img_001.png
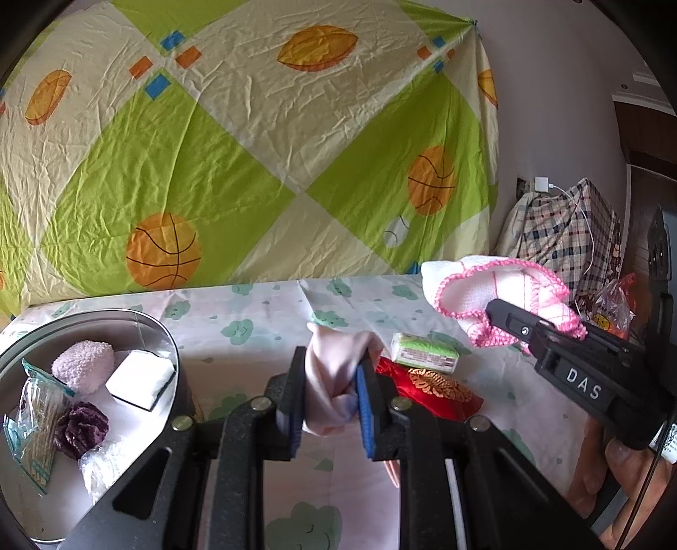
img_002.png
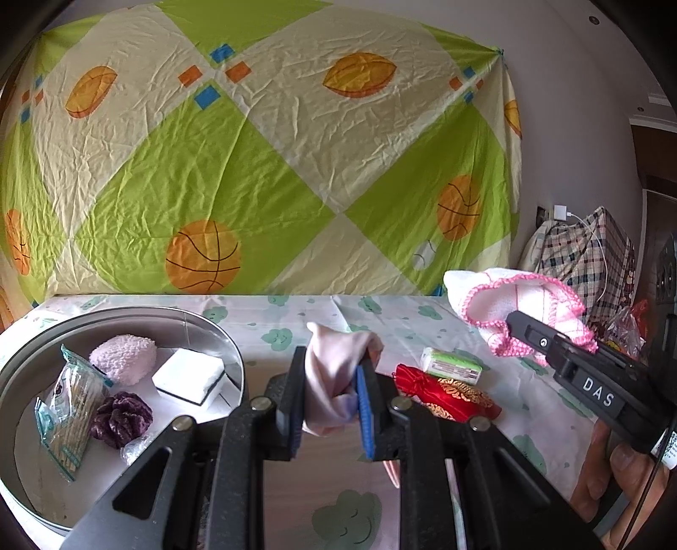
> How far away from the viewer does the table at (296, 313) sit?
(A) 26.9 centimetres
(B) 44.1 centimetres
B
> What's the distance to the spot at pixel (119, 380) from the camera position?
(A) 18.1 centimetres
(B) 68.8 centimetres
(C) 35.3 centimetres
A
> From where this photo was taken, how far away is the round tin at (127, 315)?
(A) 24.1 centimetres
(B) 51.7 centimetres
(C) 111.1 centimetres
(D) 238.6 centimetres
A
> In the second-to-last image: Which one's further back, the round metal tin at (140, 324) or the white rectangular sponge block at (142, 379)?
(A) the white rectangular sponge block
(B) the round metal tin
B
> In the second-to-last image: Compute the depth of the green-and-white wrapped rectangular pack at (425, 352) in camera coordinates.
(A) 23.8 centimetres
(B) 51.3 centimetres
A
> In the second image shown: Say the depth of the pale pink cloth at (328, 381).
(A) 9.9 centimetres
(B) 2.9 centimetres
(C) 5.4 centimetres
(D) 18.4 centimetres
A
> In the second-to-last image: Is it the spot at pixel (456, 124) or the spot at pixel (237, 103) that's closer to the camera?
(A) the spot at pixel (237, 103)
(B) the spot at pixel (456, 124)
A
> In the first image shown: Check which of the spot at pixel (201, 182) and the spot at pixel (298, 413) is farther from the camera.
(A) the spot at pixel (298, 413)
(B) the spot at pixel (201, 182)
B
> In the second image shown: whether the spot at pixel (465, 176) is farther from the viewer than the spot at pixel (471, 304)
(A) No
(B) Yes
B
